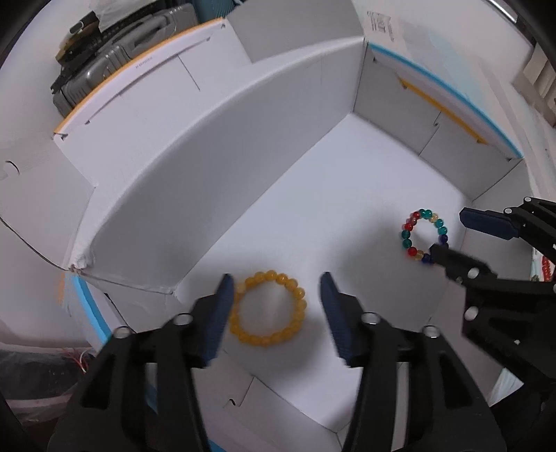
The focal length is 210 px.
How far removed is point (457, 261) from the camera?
101 millimetres

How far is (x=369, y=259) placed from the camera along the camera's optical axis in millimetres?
190

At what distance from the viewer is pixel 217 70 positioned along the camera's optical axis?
0.276 meters

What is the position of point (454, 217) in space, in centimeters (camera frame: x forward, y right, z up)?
(19.8, 22.2, 1.3)

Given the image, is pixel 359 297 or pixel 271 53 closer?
pixel 359 297

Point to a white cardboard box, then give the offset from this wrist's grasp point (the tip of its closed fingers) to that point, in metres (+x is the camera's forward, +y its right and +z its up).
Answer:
(209, 167), offset (0.004, -0.045, 0.076)

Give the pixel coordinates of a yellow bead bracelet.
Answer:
(300, 296)

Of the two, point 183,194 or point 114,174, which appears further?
point 114,174

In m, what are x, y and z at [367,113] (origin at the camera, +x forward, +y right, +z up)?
(0.245, 0.126, 0.158)

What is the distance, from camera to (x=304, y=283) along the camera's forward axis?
18.6 centimetres

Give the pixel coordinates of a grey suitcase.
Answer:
[104, 66]

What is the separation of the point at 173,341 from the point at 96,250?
0.076 m

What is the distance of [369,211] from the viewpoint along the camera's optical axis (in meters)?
0.207

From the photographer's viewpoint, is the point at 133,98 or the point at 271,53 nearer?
the point at 133,98

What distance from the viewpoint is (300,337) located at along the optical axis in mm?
168

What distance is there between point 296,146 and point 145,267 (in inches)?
7.16

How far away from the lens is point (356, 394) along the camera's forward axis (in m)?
0.145

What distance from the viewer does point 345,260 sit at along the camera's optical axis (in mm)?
191

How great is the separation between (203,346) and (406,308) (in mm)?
188

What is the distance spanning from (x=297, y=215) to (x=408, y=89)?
0.652 feet
